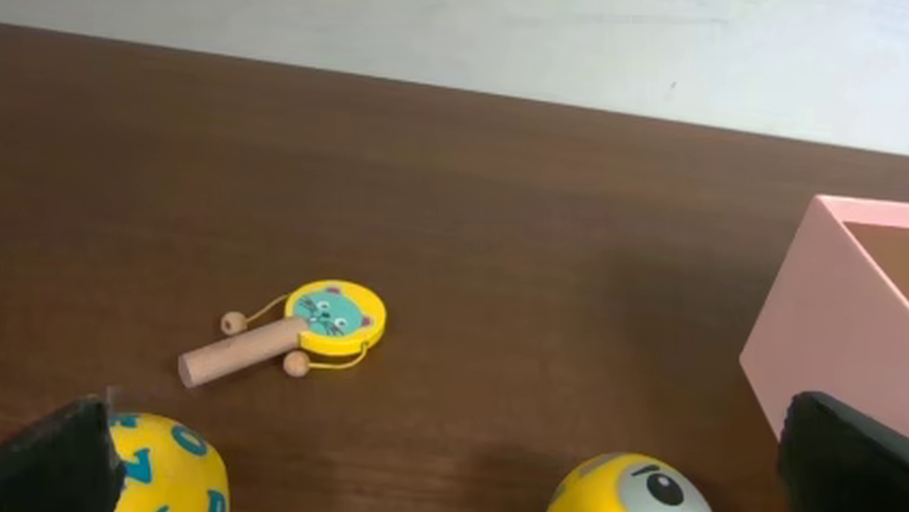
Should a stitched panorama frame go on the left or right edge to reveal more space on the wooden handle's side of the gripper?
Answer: Left.
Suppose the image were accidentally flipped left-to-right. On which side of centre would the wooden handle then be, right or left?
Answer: Right.
